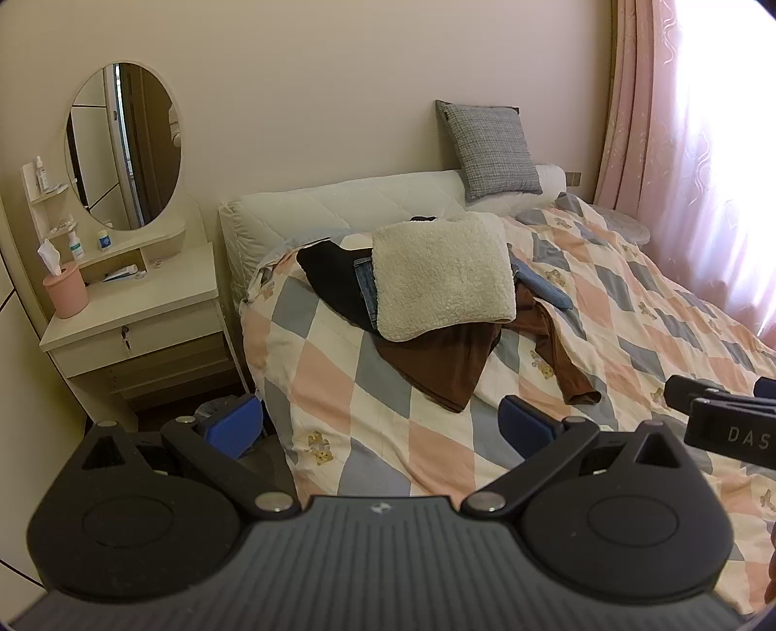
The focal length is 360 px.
Question: Image-space vertical direction of the white fleece garment at [440, 272] relative to the bed cover at [357, 430]: up or down?
[a] up
[b] down
Answer: a

Question: Given a maximum jaw aperture of 70 centimeters, is the white fleece garment at [440, 272] too wide to be grasped between the jaws?
[a] No
[b] Yes
Answer: a

